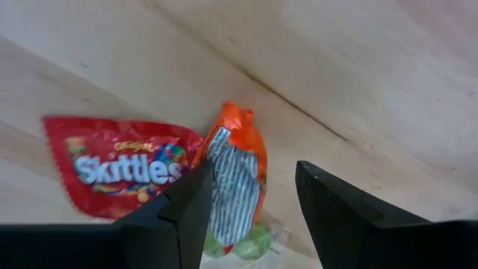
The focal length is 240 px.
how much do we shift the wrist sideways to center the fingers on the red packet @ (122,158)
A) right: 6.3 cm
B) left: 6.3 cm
B
